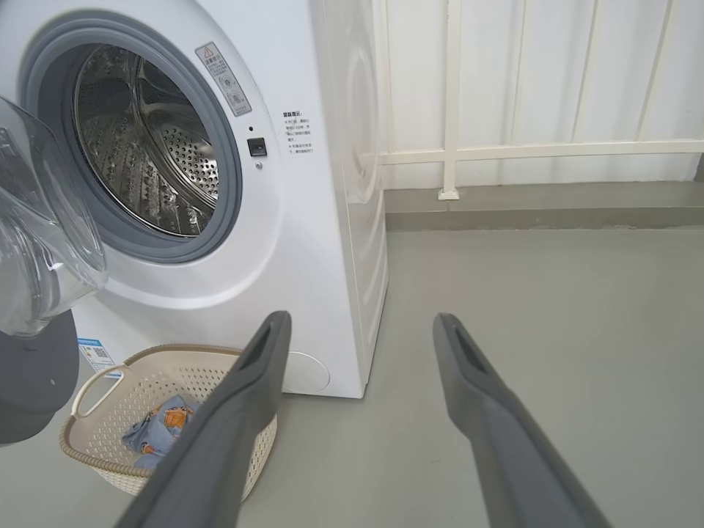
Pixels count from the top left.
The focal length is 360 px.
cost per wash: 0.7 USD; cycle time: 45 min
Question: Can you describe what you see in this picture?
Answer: A white front-loading washing machine stands with its door open on a grey floor, with a beige basket holding some fabric in front of it, a white railing in the background and two grey gripper fingers in the foreground.

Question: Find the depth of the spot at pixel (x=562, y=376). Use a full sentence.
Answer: The z-distance from the camera to the spot at pixel (x=562, y=376) is 62.7cm.

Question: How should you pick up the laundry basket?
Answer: Grip it firmly by the rim or handle.

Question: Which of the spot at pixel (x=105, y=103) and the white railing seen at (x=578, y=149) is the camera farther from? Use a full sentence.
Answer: Checking the spot at pixel (x=105, y=103) against the white railing seen at (x=578, y=149), the farther from the camera turns out to be the white railing seen at (x=578, y=149).

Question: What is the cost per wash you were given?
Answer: The cost per wash is 0.7 USD.

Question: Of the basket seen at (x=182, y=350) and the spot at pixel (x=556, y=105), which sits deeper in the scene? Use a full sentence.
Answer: Depth comparison of the basket seen at (x=182, y=350) and the spot at pixel (x=556, y=105): the farther is the spot at pixel (x=556, y=105).

